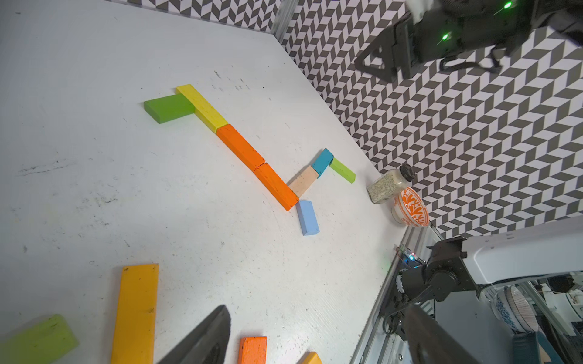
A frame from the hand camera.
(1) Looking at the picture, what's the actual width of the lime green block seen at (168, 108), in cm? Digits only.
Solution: 3.8
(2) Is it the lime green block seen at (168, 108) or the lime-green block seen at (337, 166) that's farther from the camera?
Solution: lime-green block
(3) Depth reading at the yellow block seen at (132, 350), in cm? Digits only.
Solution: 18.3
